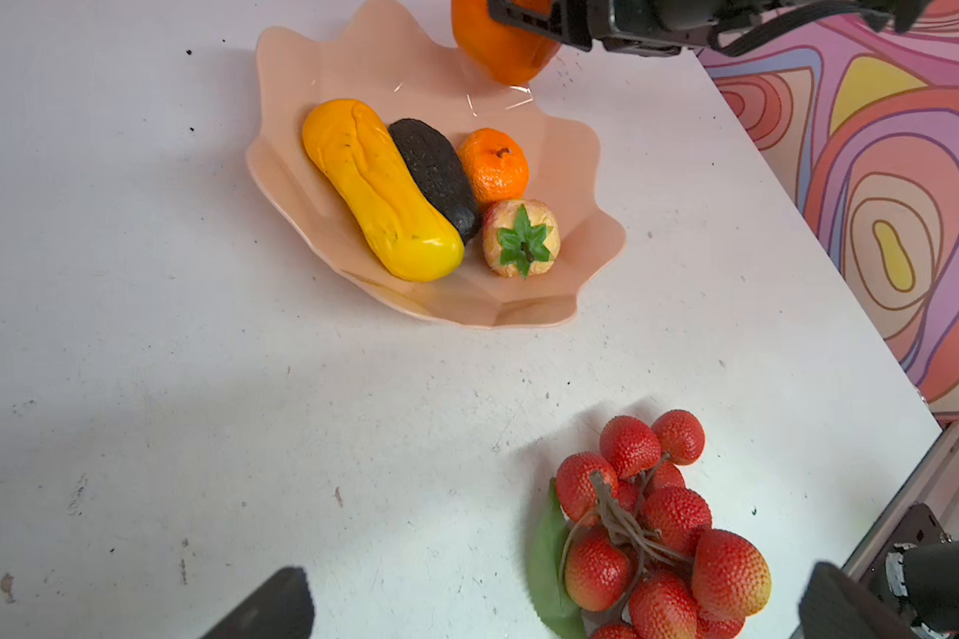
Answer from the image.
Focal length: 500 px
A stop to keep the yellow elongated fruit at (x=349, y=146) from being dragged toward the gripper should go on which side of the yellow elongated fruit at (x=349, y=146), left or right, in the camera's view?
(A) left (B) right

B

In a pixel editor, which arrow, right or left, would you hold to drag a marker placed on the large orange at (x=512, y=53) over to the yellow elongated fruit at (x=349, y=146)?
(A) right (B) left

B

